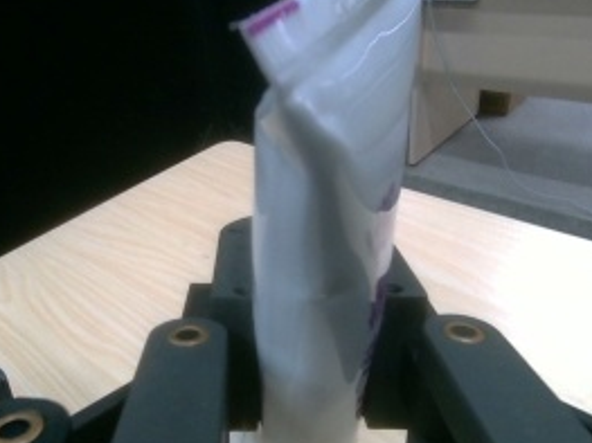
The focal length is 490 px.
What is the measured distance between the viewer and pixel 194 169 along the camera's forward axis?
0.62 metres

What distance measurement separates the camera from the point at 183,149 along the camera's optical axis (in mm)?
1353

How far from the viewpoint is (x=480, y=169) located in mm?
1952

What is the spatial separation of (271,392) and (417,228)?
0.42 meters

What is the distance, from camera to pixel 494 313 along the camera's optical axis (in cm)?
37.5

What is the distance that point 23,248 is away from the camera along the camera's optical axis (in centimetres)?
50.3

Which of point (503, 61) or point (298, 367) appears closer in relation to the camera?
point (298, 367)

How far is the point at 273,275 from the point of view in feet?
0.22

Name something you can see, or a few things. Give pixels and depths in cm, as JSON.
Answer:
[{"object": "tube", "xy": [329, 232], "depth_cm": 6.2}]

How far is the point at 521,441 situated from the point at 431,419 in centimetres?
2.0

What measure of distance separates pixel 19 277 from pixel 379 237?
0.49 m

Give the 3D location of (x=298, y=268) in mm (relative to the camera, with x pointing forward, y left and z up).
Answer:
(65, 0, -6)

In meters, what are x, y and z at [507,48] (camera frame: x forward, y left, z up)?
(1.593, -0.659, 0.544)

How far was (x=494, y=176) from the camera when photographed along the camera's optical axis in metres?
1.90

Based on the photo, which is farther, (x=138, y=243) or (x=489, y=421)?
(x=138, y=243)

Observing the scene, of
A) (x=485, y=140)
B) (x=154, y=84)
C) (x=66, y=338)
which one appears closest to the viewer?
(x=66, y=338)

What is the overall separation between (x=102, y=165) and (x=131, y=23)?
339 mm

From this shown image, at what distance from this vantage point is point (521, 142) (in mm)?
2110
